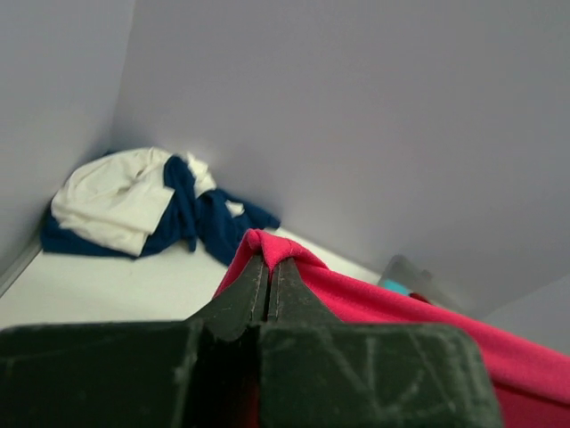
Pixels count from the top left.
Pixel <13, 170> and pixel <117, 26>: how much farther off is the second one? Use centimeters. About 10.6 centimetres.
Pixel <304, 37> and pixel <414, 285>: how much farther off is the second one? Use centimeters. About 35.9 centimetres.
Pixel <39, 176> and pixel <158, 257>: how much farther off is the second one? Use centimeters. About 14.8 centimetres.
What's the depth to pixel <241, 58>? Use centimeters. About 65.3 centimetres.
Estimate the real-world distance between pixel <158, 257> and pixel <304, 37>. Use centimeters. About 50.1 centimetres.
